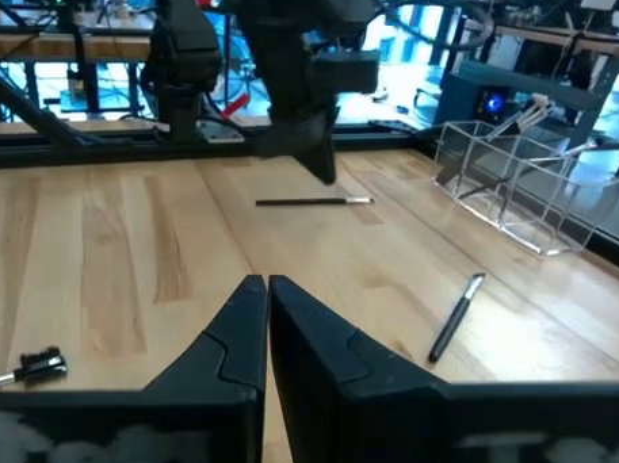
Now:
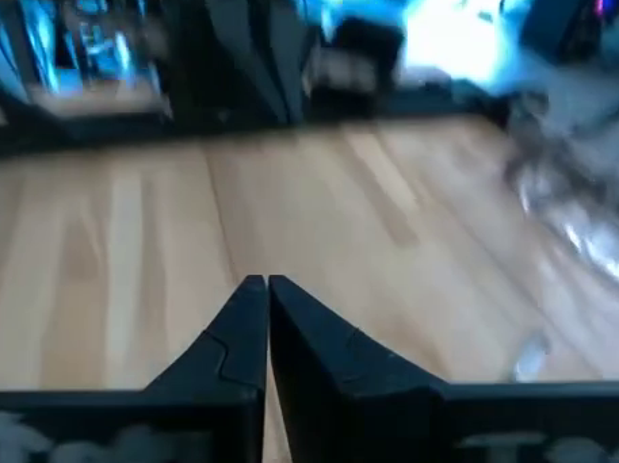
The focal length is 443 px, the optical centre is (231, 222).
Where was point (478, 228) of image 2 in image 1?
[422, 214]
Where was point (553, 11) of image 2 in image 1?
[457, 104]
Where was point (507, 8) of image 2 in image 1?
[420, 103]
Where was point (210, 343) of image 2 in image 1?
on the gripper
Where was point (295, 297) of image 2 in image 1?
on the gripper
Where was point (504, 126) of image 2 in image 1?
[432, 156]
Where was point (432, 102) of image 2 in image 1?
[375, 134]
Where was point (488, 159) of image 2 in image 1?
[423, 174]
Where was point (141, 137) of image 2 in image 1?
[141, 153]
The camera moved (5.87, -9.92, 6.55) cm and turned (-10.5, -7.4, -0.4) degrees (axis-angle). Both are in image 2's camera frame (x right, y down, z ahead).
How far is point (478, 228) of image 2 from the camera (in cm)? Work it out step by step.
Match in image 1: (422, 214)
Lens distortion: small
Corrected for the turn = (422, 214) rotated by (10.5, 7.4, 0.4) degrees = (500, 130)
Disparity in y = 130 - 228 = -98 px
Pixels from centre = 130 - 222 = -92 px
Depth = (focal length × move down - pixels from centre × move ahead) / disparity = (443 × (-9.92) - (-92) × 6.55) / (-98) = (-4394.56 - (-602.6)) / (-98) = -3791.96 / (-98) = 38.7 cm
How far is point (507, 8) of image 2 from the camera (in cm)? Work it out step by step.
Match in image 1: (420, 103)
Lens distortion: small
Corrected for the turn = (420, 103) rotated by (10.5, 7.4, 0.4) degrees = (511, 0)
Disparity in y = 0 - 8 = -8 px, too small to triangulate
Depth ≈ 317.8 cm
